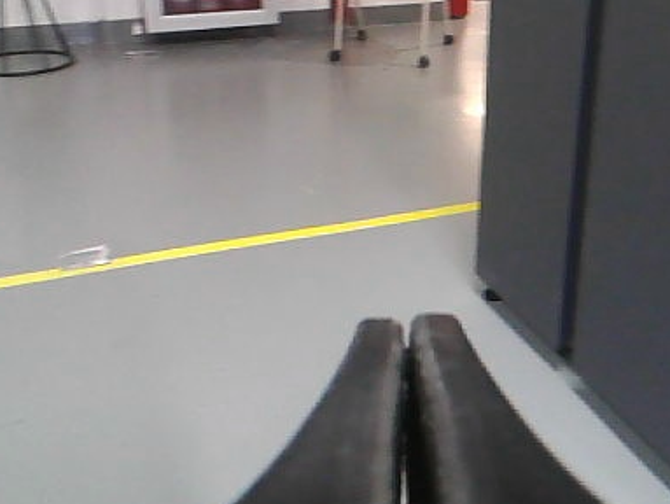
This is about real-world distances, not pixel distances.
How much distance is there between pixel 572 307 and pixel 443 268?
55.5 centimetres

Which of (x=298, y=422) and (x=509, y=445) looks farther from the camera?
(x=298, y=422)

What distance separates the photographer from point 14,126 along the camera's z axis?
3402 mm

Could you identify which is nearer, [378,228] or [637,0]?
[637,0]

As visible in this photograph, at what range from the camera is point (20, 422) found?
1.71 meters

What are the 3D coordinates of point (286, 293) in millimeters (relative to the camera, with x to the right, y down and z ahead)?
(-117, 98, 2131)

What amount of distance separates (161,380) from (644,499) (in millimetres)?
943

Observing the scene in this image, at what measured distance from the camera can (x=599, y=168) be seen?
4.906 feet

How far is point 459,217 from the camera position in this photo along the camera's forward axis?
2.50m

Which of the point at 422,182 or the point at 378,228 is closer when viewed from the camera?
the point at 378,228

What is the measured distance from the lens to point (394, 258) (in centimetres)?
228.5

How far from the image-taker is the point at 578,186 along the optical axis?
1579 mm

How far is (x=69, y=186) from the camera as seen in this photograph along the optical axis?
2816 mm

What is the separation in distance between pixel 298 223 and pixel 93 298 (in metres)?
0.62

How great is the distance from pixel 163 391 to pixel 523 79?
3.101 feet

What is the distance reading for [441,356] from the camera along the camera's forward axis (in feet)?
0.34

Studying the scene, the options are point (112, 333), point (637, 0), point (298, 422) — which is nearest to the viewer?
point (637, 0)

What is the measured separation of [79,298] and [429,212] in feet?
3.24

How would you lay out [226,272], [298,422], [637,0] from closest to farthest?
[637,0] < [298,422] < [226,272]

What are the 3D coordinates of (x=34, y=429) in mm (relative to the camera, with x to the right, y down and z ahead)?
(-545, 319, 1689)

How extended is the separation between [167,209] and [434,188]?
821 millimetres

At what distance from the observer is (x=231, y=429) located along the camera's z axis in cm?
166.6

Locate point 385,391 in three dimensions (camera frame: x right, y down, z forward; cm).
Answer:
(0.6, 1.5, 9.6)
